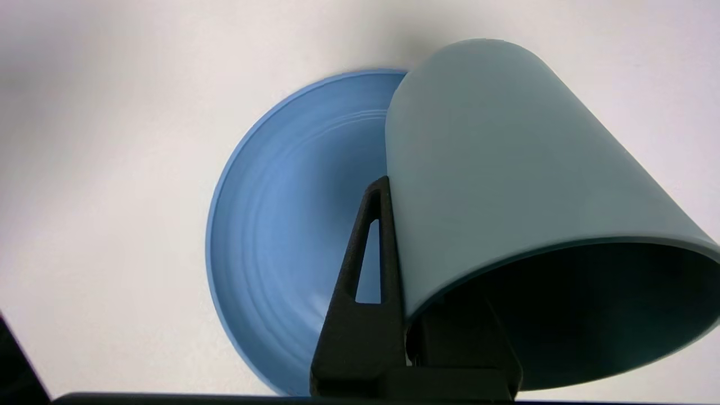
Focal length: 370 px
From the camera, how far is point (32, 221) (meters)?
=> 0.235
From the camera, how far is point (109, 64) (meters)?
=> 0.248
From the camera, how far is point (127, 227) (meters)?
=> 0.234
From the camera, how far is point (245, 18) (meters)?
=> 0.251
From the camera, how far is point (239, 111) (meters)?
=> 0.243
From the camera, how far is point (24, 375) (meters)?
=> 0.224
